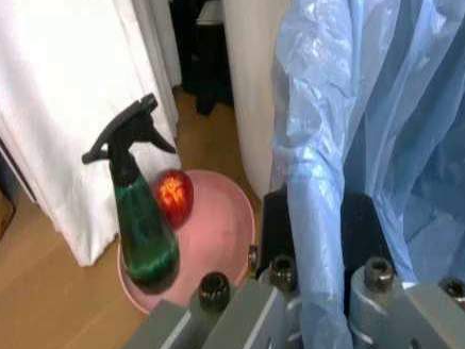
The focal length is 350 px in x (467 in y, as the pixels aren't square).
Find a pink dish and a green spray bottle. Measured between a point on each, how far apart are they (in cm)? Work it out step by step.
Pink dish: pixel (215, 237), depth ~ 56.7 cm
Green spray bottle: pixel (147, 235), depth ~ 46.4 cm
Difference across the image ~ 7.3 cm
Depth difference = 56.7 - 46.4 = 10.3 cm
Straight-line distance = sqrt(difference across the image**2 + depth difference**2) = sqrt(7.3**2 + 10.3**2) = 12.6 cm
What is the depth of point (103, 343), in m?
0.481
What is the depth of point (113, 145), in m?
0.388
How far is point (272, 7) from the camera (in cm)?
37.9
